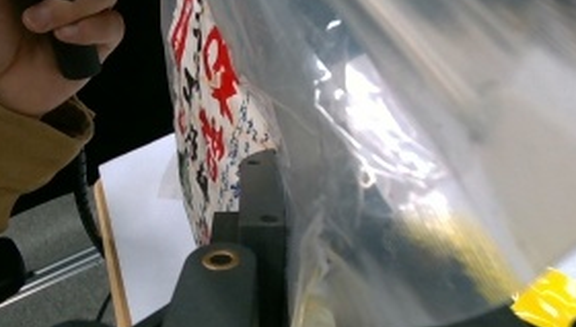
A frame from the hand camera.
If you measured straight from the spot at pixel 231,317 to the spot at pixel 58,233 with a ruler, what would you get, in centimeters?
~161.3 centimeters
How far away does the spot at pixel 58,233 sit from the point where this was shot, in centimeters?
~146.1 centimeters
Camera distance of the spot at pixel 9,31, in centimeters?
~23.7 centimeters
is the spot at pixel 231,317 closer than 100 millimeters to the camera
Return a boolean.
true
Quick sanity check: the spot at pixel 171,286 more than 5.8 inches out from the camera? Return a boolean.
true
